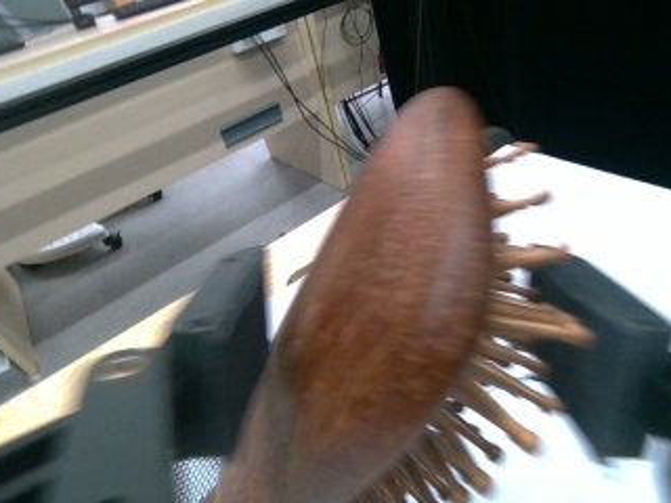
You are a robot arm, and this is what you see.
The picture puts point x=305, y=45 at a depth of one hundred forty centimetres.
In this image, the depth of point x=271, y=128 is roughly one hundred forty-seven centimetres.
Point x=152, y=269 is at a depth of one hundred sixty-one centimetres.
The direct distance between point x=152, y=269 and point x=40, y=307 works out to forty centimetres.
